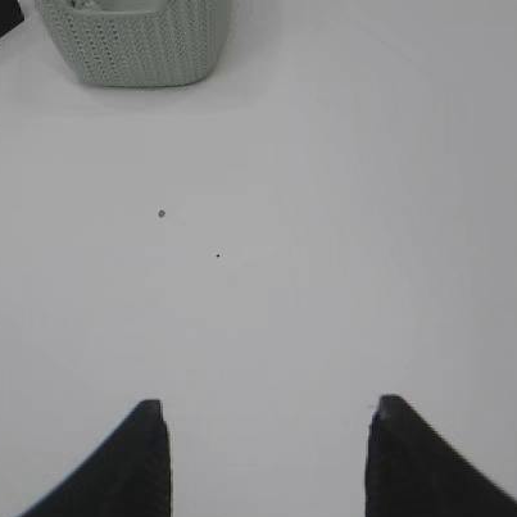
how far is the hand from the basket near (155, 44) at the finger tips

Approximately 17.0 inches.

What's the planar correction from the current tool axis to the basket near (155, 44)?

3.0 inches to the left; 1.5 inches up.

